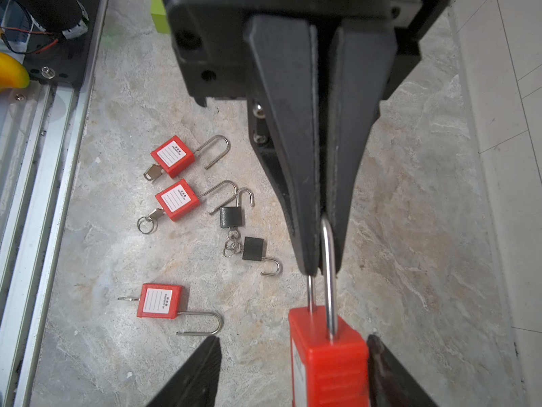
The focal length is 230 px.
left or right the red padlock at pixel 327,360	right
